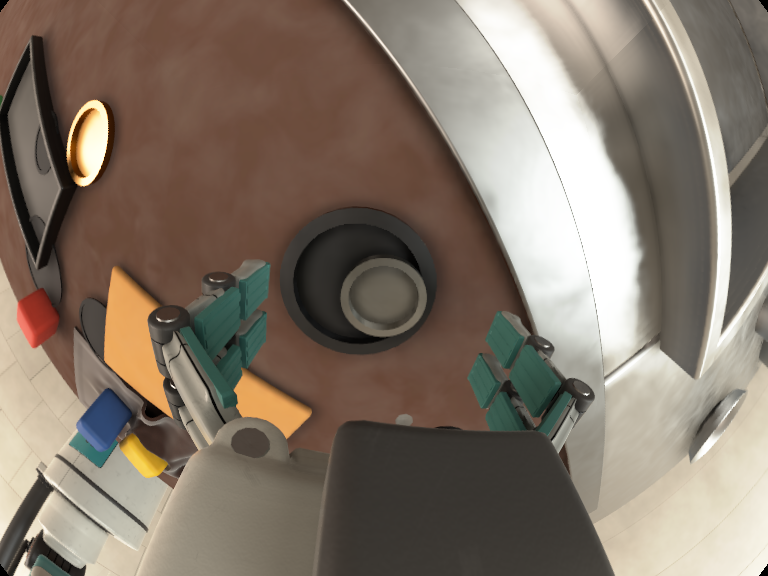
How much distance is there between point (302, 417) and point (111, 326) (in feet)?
0.69

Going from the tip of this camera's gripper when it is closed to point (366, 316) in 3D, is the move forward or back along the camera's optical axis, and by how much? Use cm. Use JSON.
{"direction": "forward", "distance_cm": 3.5}

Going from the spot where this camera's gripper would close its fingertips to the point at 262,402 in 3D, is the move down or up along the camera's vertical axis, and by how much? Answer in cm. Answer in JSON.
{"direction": "down", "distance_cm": 7.5}

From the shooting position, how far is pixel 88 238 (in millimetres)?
161

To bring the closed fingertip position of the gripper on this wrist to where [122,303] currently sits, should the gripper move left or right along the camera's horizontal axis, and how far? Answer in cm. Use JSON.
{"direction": "left", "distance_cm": 22.7}

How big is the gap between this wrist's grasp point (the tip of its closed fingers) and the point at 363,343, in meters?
0.05

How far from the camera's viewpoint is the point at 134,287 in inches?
6.79

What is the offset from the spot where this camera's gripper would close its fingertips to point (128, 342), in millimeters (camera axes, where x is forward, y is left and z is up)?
(43, 241, -31)

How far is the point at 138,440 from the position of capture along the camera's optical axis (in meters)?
0.21

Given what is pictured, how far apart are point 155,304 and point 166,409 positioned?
0.435 ft

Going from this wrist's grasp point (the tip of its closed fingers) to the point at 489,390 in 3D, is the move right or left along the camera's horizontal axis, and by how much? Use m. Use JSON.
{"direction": "right", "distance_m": 0.058}

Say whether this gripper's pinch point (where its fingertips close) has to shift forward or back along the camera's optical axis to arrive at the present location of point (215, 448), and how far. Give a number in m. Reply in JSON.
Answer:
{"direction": "back", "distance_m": 0.108}

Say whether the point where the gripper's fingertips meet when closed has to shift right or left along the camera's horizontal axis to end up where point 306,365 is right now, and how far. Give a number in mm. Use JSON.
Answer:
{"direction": "left", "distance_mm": 57}

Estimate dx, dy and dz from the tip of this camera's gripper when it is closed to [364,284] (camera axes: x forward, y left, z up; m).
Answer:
(0.027, 0.009, 0.023)

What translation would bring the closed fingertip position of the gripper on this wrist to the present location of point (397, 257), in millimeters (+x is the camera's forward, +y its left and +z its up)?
(19, -11, 39)

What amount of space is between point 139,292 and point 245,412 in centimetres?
13.9

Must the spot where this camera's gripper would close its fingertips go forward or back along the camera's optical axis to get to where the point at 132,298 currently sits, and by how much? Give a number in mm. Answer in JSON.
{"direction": "forward", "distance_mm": 26}

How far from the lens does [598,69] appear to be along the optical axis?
0.12 metres

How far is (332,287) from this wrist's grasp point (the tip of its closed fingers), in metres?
0.05

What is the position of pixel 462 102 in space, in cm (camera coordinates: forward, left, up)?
(13.1, -4.4, 10.3)
